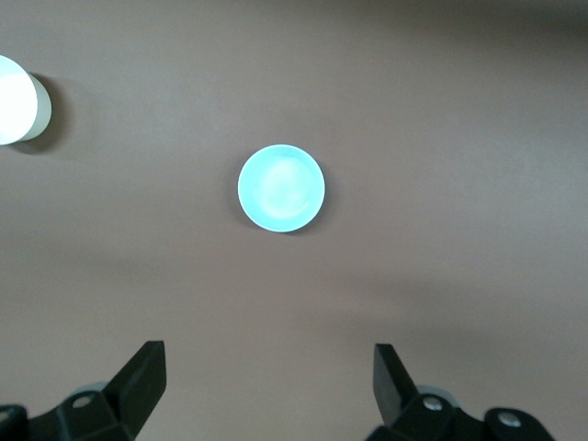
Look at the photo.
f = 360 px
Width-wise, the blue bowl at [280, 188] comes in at 124 millimetres.
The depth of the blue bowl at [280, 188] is 528 millimetres.
